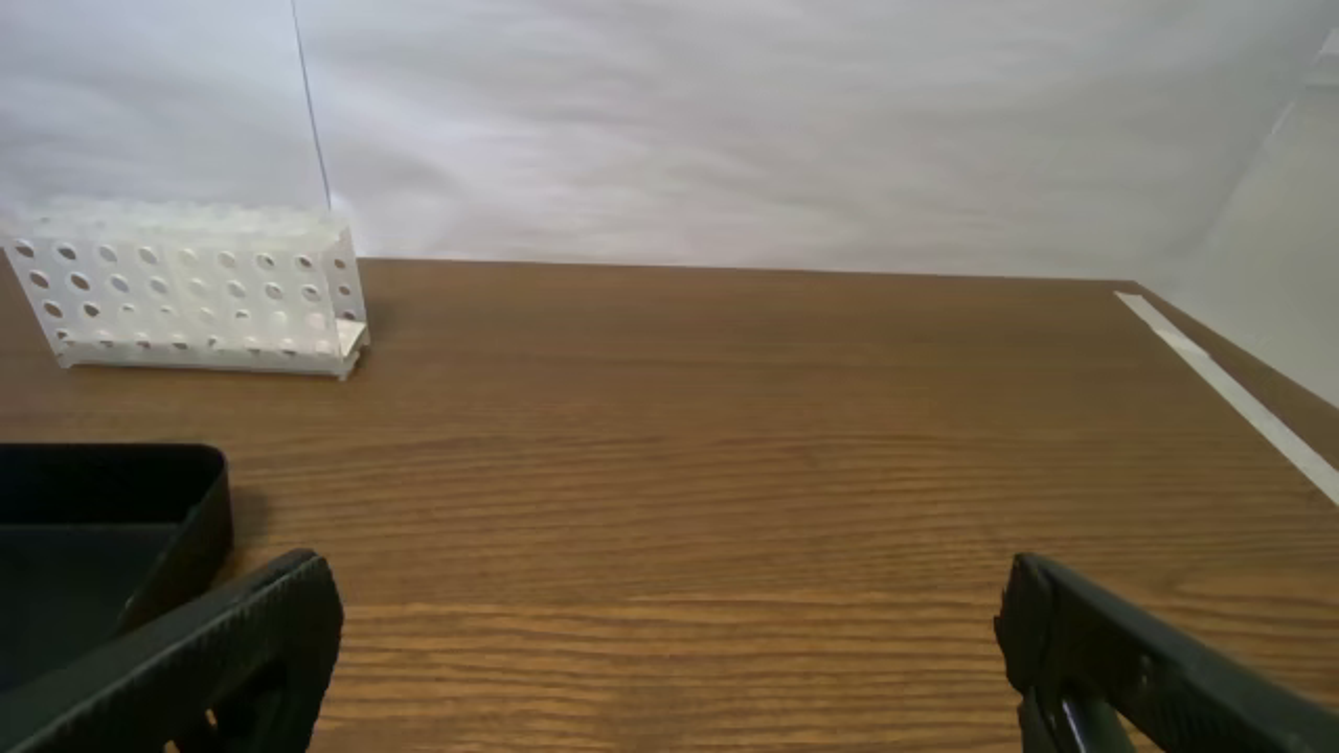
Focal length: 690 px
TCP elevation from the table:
6.8 in
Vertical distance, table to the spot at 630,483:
0.0 in
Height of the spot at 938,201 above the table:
3.0 in
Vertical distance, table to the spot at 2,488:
1.0 in
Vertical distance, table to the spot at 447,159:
3.5 in
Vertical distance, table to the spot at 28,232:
3.4 in
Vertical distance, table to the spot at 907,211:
2.5 in
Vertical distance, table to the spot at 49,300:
1.7 in
